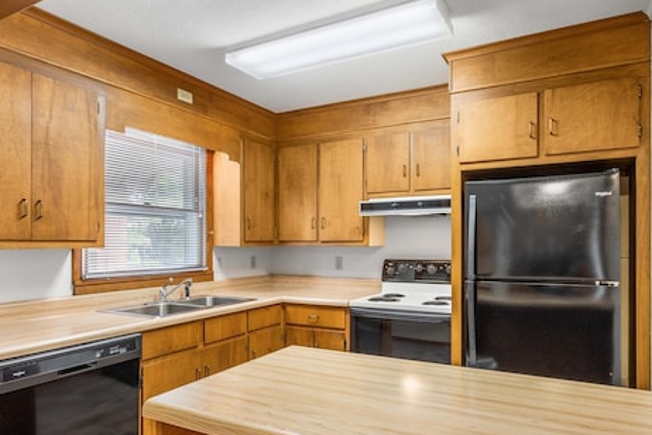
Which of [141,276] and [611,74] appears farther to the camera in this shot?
[141,276]

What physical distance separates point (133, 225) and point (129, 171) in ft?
1.18

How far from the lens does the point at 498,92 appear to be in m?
2.56

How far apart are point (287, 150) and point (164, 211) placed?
3.85 ft

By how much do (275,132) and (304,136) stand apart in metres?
0.32

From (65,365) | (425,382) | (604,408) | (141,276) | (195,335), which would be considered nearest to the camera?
(604,408)

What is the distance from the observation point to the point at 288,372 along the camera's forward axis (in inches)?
53.5

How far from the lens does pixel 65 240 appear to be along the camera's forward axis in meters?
2.49

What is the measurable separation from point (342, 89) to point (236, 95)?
0.84 meters

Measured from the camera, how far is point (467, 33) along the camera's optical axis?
7.94ft

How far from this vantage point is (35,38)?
2385 mm

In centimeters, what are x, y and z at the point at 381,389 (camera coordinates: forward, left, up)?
(118, -15, -47)

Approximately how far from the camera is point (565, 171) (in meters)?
2.45

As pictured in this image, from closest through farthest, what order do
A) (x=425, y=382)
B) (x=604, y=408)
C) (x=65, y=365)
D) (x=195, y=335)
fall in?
(x=604, y=408), (x=425, y=382), (x=65, y=365), (x=195, y=335)

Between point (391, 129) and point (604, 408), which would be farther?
point (391, 129)

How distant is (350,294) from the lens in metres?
3.53

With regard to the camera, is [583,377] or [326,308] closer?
[583,377]

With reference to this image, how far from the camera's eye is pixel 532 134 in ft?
7.96

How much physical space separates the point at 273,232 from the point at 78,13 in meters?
2.11

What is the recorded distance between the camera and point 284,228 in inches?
157

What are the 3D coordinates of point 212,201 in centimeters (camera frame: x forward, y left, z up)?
(379, 92, 12)

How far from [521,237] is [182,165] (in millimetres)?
2512

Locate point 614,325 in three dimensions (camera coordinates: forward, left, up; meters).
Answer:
(2.11, -1.47, -0.55)
